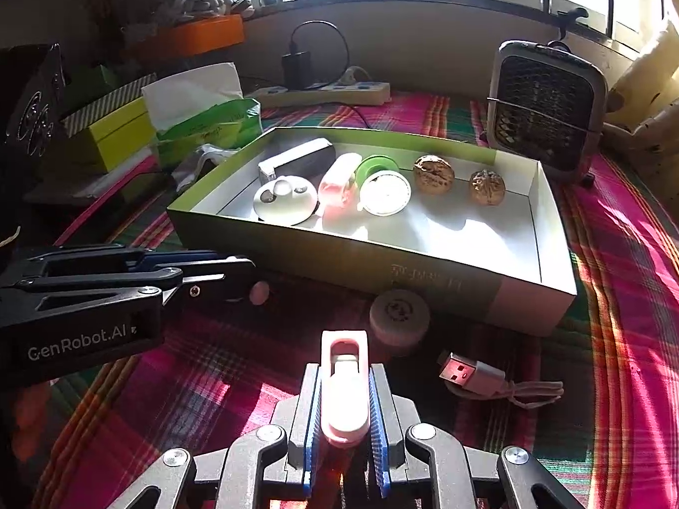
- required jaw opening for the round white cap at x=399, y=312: 2.8 cm
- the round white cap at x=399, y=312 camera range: 13.3 cm
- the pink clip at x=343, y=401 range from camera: 10.3 cm
